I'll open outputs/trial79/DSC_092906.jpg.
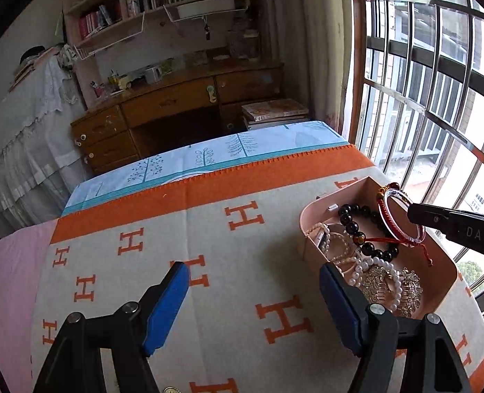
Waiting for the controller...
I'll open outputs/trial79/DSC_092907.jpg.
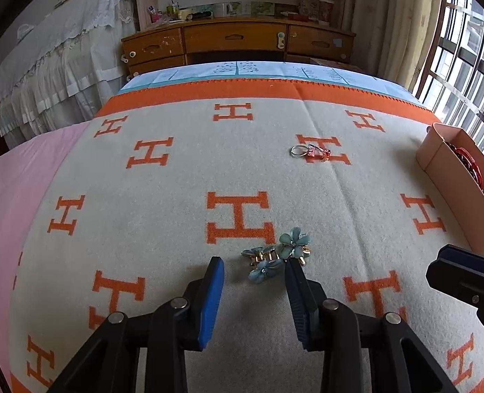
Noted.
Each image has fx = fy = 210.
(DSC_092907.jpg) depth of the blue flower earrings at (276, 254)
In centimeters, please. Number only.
13.0

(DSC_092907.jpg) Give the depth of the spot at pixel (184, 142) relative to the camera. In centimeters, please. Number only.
20.8

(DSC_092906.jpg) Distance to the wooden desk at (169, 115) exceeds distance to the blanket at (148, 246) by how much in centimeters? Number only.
72.0

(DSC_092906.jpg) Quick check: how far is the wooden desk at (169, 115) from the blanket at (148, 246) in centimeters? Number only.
90.2

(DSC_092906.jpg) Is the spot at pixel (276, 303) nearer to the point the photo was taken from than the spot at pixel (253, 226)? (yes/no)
Yes.

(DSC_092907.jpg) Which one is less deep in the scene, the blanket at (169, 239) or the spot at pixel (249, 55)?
blanket at (169, 239)

